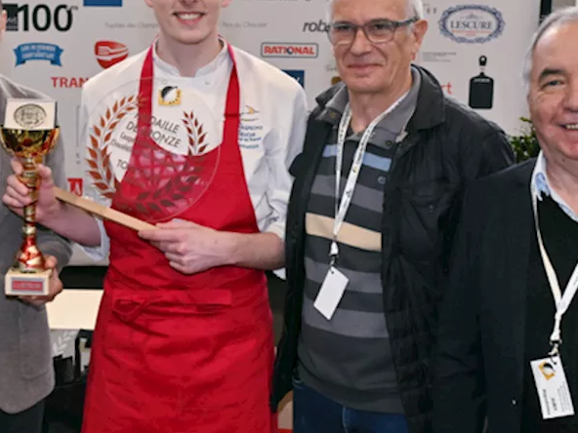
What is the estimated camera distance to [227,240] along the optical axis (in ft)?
7.04

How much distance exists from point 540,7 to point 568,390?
4924mm

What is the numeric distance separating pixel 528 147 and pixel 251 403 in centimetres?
220

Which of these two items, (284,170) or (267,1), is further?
(267,1)

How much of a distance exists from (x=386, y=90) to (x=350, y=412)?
0.69 metres

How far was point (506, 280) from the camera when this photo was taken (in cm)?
179

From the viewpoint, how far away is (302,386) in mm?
2196

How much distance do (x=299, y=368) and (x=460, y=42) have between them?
14.1 ft

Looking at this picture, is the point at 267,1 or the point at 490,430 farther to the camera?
the point at 267,1

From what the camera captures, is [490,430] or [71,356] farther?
[71,356]

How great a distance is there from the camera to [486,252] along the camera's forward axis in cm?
182

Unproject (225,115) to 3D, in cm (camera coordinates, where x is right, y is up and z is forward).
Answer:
(-15, 24, 224)

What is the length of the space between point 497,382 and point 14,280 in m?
1.01

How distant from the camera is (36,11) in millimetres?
5835

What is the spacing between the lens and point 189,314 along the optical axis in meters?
2.22

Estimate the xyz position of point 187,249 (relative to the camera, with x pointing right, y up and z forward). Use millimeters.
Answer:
(-221, -72, 2090)

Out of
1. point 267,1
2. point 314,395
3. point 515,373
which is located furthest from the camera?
point 267,1

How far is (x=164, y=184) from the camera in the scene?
2.19 m

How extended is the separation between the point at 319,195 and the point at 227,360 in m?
0.45

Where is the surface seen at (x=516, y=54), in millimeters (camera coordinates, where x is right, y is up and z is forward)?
(1403, 1013, 6154)

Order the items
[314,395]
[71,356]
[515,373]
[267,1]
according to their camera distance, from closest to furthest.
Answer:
[515,373]
[314,395]
[71,356]
[267,1]

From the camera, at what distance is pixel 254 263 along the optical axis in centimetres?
221

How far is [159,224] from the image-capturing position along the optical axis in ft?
7.05
